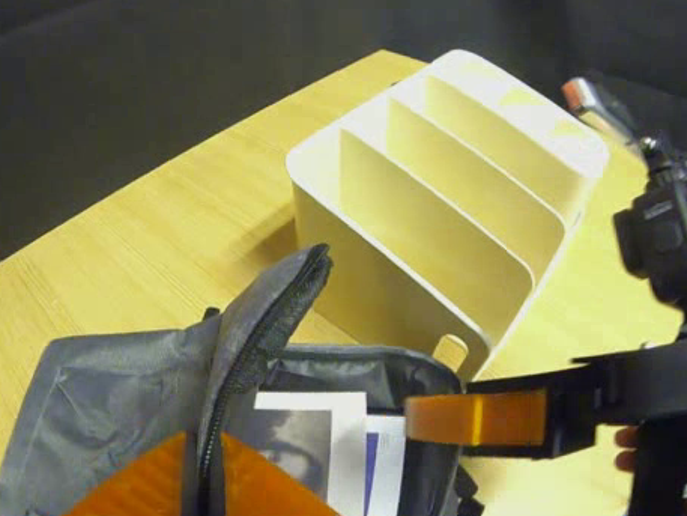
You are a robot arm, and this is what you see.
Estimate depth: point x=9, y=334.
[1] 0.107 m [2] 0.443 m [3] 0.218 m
2
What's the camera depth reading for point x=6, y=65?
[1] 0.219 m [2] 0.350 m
2
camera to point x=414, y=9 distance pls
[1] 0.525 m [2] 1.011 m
2
